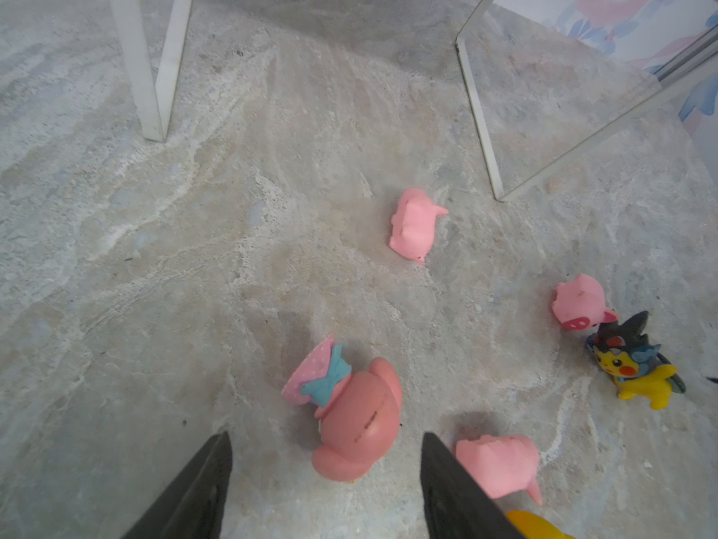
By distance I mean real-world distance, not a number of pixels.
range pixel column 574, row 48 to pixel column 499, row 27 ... 0.16 metres
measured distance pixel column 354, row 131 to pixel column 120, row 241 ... 0.18 metres
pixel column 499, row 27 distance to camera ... 0.42 metres
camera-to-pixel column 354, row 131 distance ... 0.25 metres
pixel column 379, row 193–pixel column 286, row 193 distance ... 0.07 metres
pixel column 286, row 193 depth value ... 0.20 metres
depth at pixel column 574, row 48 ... 0.50 metres
